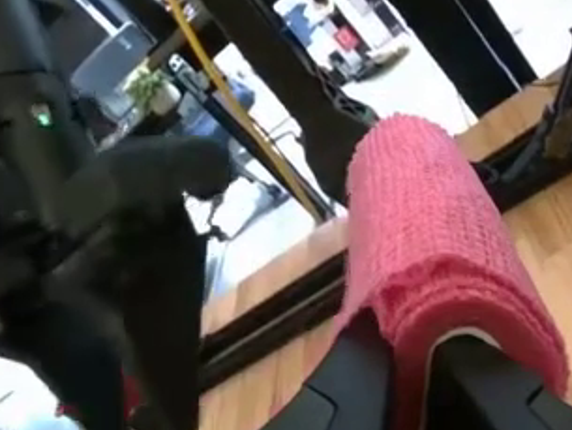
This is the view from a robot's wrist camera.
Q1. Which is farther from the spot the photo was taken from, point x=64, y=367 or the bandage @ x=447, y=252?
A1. It would be point x=64, y=367.

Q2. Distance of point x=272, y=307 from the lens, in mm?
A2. 737mm, roughly.

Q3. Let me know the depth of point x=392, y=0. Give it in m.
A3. It's roughly 0.858m from the lens.

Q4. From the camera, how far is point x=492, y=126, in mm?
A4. Estimated at 667mm.

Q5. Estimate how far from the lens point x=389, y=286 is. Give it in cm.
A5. The camera is 9.4cm from point x=389, y=286.

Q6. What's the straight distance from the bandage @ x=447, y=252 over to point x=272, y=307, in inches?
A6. 25.7in

